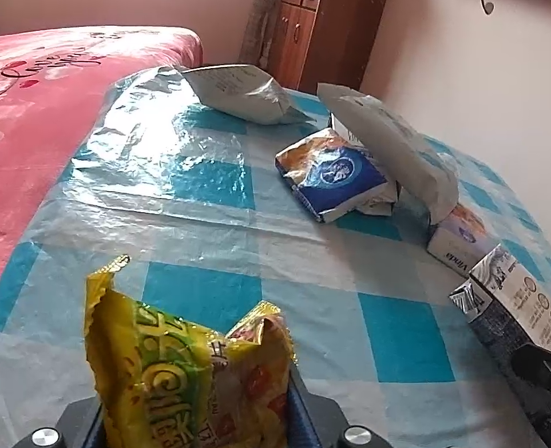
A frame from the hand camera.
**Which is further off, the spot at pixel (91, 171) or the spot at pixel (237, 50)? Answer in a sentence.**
The spot at pixel (237, 50) sits farther back.

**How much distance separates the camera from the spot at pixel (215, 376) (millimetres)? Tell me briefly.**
Depth: 85 mm.

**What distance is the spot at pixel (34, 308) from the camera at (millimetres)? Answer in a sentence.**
The spot at pixel (34, 308) sits about 121 mm away.

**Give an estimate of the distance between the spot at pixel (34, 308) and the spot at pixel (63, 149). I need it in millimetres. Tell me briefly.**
Roughly 366 mm.

